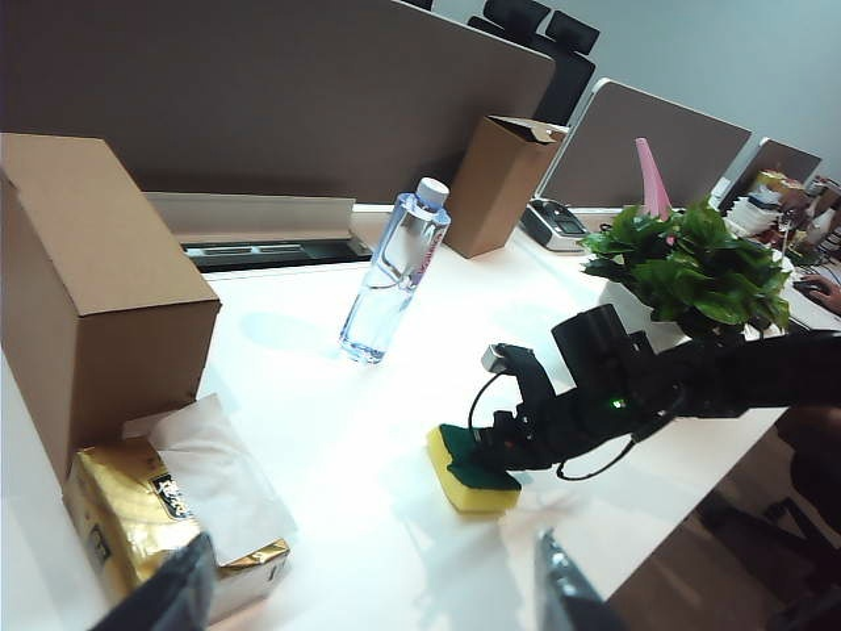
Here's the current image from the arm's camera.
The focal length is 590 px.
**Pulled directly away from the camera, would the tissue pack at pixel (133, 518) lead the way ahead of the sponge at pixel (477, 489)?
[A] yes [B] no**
[B] no

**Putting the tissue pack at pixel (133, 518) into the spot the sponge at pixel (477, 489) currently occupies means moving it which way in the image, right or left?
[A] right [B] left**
[A] right

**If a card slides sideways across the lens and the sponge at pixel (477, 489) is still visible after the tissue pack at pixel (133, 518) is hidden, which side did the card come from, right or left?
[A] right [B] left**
[B] left

